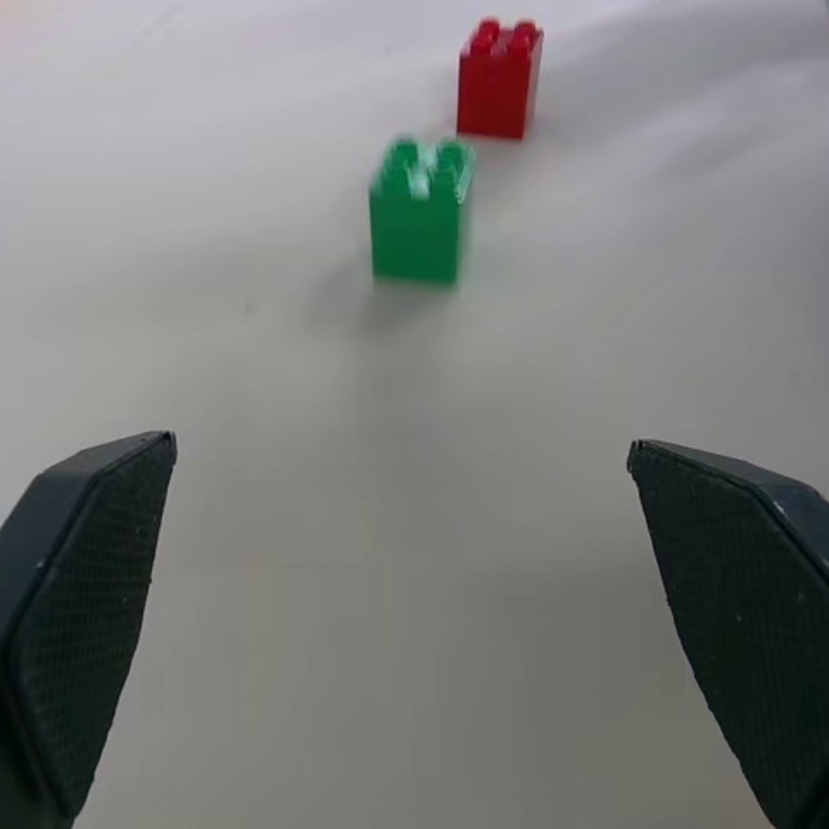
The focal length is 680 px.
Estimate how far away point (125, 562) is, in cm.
8.0
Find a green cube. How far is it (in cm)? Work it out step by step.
Pixel: (422, 182)
Edge pixels: (413, 278), (425, 143)
Apparent size = √((425 − 413)² + (278 − 143)²) = 136 px
Physical size ≈ 5.1 cm
Depth = focal length × physical size ÷ apparent size = 680 × 5.1 ÷ 136 = 25.5 cm
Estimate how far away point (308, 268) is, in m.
0.265
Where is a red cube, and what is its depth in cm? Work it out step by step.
Pixel: (499, 59)
Edge pixels: (460, 73), (535, 82)
Apparent size = √((535 − 460)² + (82 − 73)²) = 76 px
Physical size ≈ 3.3 cm
Depth = focal length × physical size ÷ apparent size = 680 × 3.3 ÷ 76 = 29.5 cm
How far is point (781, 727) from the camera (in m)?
0.068
